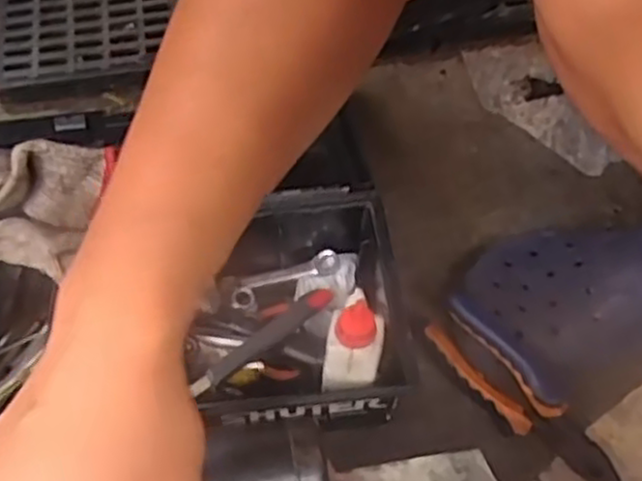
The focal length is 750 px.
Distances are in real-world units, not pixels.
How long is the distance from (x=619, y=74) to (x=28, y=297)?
40.4 cm

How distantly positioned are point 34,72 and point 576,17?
0.59 metres

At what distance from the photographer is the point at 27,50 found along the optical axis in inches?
30.43

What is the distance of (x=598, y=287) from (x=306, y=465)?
310mm

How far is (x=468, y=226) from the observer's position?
2.191ft

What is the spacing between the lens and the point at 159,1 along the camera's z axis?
785 millimetres

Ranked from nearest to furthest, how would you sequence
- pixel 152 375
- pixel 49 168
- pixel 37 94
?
pixel 152 375 → pixel 49 168 → pixel 37 94

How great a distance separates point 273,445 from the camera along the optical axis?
37.8 cm

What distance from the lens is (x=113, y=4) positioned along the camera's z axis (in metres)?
0.80

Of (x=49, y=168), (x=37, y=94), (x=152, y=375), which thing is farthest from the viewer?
(x=37, y=94)

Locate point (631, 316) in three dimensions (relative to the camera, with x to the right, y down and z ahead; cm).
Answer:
(22.8, 5.7, 56.2)

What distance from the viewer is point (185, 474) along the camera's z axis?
0.28 metres

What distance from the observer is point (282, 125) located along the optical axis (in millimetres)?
306

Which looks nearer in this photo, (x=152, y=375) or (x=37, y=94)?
(x=152, y=375)

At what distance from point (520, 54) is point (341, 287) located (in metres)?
0.34

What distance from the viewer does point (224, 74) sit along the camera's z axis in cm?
28.4

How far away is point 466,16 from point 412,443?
0.45 metres

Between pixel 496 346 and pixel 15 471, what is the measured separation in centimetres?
37.7

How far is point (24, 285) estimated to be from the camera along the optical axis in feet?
1.69

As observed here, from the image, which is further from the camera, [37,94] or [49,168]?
[37,94]

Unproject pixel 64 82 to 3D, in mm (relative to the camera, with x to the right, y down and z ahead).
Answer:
(-256, -156, 741)

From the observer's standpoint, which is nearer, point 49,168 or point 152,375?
point 152,375

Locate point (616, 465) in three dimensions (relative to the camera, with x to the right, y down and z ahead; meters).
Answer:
(0.220, 0.169, 0.566)
